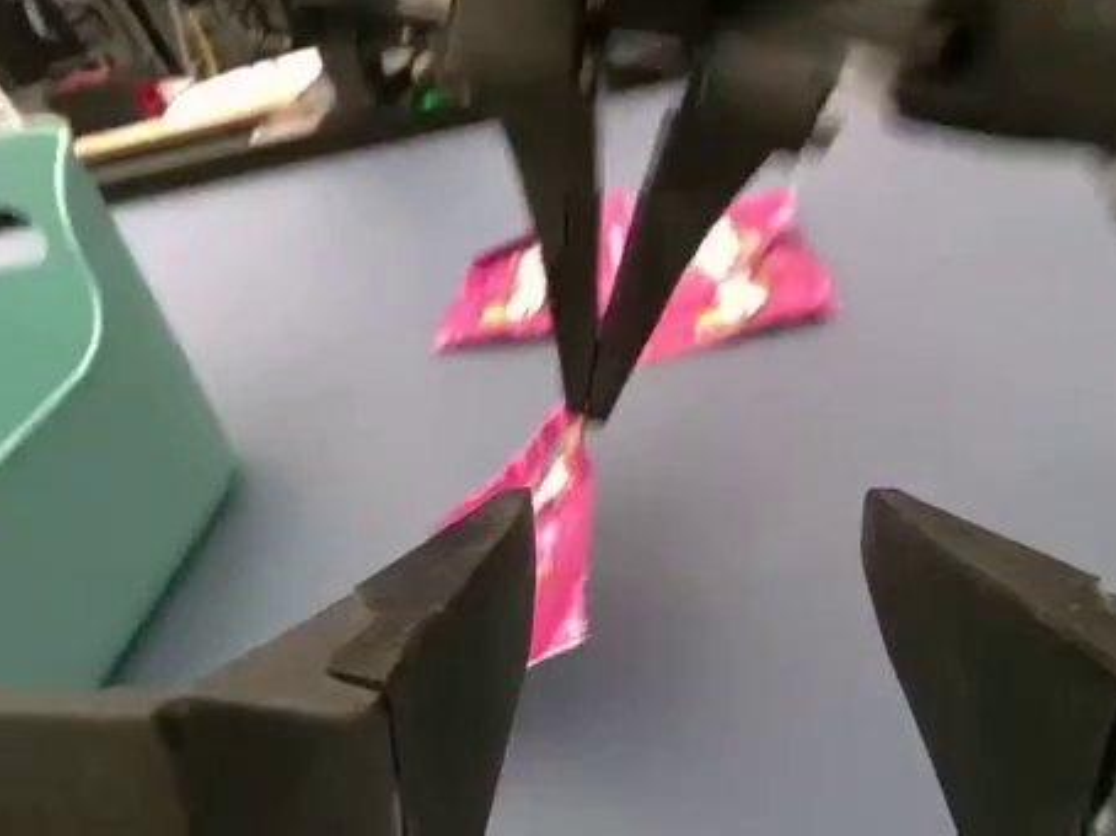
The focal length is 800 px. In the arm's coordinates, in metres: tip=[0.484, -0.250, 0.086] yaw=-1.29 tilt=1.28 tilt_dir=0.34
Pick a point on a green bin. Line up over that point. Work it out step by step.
Green bin: at (35, 463)
Where the gripper would land: (765, 822)
Error right in the picture ≈ -0.167 m
Error up in the picture ≈ 0.073 m
Picture right, in the arm's axes = (cos(yaw), sin(yaw)) = (cos(-1.29), sin(-1.29)) = (0.277, -0.961)
Picture up, in the arm's axes = (-sin(yaw), cos(yaw)) = (0.961, 0.277)
Move = error right * picture right + error up * picture up = -0.167 * (0.277, -0.961) + 0.073 * (0.961, 0.277) = (0.024, 0.181) m
Goal = tip + move = (0.484, -0.250) + (0.024, 0.181) = (0.508, -0.069) m
Distance to move = sqrt(0.024^2 + 0.181^2) = 0.183 m
Lined up before the move (within 0.02 m)? 0.183 >= 0.02, so no
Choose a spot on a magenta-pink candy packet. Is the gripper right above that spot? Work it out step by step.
Magenta-pink candy packet: at (549, 468)
Where the gripper would land: (765, 822)
Error right in the picture ≈ -0.034 m
Error up in the picture ≈ 0.053 m
Picture right, in the arm's axes = (cos(yaw), sin(yaw)) = (cos(-1.29), sin(-1.29)) = (0.277, -0.961)
Picture up, in the arm's axes = (-sin(yaw), cos(yaw)) = (0.961, 0.277)
Move = error right * picture right + error up * picture up = -0.034 * (0.277, -0.961) + 0.053 * (0.961, 0.277) = (0.042, 0.047) m
Goal = tip + move = (0.484, -0.250) + (0.042, 0.047) = (0.526, -0.203) m
Distance to move = sqrt(0.042^2 + 0.047^2) = 0.063 m
Lined up (within 0.02 m)? 0.063 >= 0.02, so no
